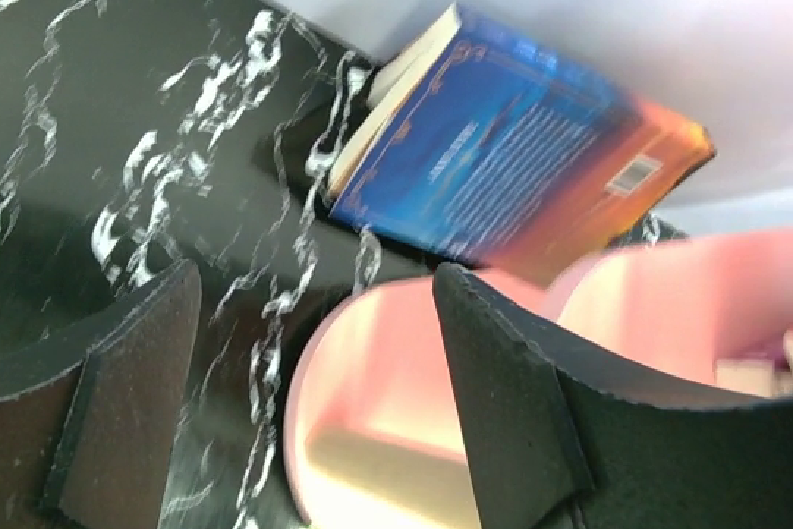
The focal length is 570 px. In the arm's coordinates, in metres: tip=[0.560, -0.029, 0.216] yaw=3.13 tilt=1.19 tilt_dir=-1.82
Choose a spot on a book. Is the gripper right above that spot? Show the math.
Book: at (497, 153)
Going straight down, the gripper lands at: (137, 313)
Gap right in the image: about 0.183 m
Gap up in the image: about 0.100 m
Image right, in the arm's axes = (cos(yaw), sin(yaw)) = (cos(3.13), sin(3.13)) = (-1.000, 0.012)
Image up, in the arm's axes = (-sin(yaw), cos(yaw)) = (-0.012, -1.000)
Move = gap right * image right + gap up * image up = 0.183 * (-1.000, 0.012) + 0.100 * (-0.012, -1.000) = (-0.184, -0.098) m
New position = tip + move = (0.560, -0.029) + (-0.184, -0.098) = (0.376, -0.127) m
Distance to move = sqrt((-0.184)^2 + (-0.098)^2) = 0.208 m
Lined up (within 0.02 m)? 0.208 >= 0.02, so no
